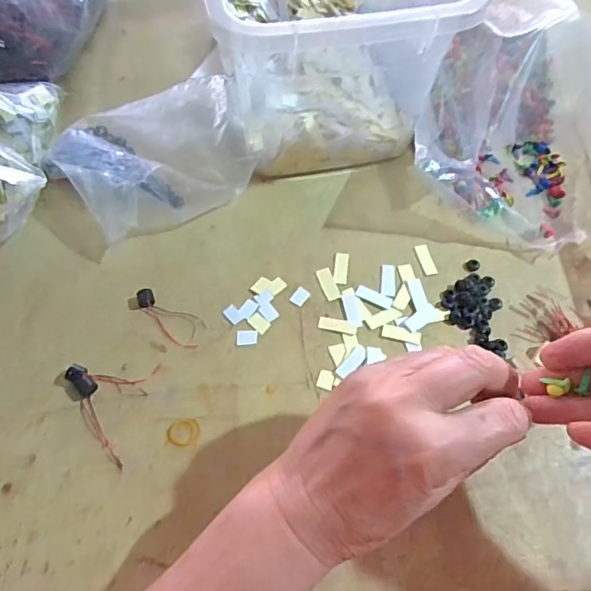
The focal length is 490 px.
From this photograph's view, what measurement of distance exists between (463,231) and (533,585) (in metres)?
0.254

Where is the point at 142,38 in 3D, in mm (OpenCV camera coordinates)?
(-163, -273, 523)

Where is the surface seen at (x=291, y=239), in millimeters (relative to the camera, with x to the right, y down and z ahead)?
(-3, -45, 398)

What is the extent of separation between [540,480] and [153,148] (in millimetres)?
382

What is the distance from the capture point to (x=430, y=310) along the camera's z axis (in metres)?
0.369

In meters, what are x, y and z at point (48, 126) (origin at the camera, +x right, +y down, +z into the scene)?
(-0.217, -0.149, 0.433)

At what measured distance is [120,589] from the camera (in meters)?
0.273

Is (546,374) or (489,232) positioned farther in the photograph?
(489,232)

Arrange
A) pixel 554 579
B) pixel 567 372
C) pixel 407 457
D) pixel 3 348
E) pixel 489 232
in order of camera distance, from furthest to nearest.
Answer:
1. pixel 489 232
2. pixel 3 348
3. pixel 554 579
4. pixel 567 372
5. pixel 407 457

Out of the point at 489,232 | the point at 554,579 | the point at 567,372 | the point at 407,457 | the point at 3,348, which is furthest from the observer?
the point at 489,232

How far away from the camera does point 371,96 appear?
1.530 feet

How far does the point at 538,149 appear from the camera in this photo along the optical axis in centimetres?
45.4

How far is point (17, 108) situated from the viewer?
405mm

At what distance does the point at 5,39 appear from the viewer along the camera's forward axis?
0.410m

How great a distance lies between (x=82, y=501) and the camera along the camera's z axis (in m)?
0.295

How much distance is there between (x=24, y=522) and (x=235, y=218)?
0.256 metres

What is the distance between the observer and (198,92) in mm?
410

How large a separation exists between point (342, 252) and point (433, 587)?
9.22 inches

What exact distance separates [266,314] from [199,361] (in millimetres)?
59

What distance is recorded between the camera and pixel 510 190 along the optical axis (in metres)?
0.432

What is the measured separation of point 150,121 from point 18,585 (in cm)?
33.8

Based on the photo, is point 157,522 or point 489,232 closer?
point 157,522

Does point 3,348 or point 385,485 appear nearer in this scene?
point 385,485
